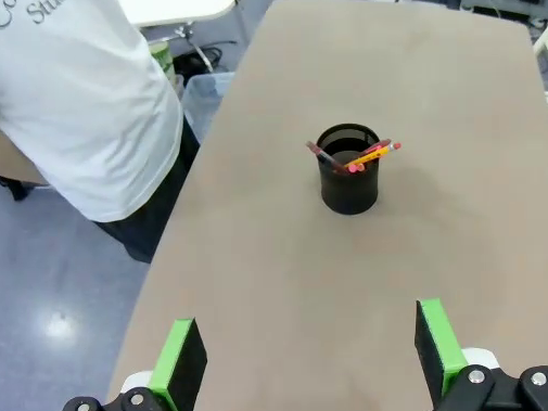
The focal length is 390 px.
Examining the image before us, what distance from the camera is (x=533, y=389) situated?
0.254ft

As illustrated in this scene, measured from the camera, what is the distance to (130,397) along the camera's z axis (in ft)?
0.328

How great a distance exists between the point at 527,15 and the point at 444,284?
2.503 metres

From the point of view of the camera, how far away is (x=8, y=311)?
1.661 metres

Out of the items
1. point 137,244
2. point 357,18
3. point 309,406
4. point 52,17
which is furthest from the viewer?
point 137,244

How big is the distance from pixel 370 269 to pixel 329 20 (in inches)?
22.37

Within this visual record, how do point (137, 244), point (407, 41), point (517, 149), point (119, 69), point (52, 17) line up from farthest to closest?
point (137, 244)
point (407, 41)
point (119, 69)
point (517, 149)
point (52, 17)

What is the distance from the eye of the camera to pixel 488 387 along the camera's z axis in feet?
0.276

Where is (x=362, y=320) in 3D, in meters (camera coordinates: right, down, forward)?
(0.110, 0.144, 0.469)

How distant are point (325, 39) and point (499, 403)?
781 millimetres

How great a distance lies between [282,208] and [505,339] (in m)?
0.358

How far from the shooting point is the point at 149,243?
87.0cm

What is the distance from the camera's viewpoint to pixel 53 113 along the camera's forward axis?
0.557m

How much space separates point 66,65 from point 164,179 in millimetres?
341

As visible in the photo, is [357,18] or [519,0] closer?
[357,18]

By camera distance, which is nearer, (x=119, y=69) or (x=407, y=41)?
(x=119, y=69)

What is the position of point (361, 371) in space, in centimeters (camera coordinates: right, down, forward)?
(10.3, 20.0, 43.7)

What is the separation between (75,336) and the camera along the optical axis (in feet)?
5.051

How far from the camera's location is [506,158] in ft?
1.789

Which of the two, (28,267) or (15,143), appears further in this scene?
(28,267)

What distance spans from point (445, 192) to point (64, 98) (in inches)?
23.83

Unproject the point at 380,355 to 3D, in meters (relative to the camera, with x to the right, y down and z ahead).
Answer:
(0.127, 0.182, 0.443)

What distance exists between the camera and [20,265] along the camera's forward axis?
5.891 ft
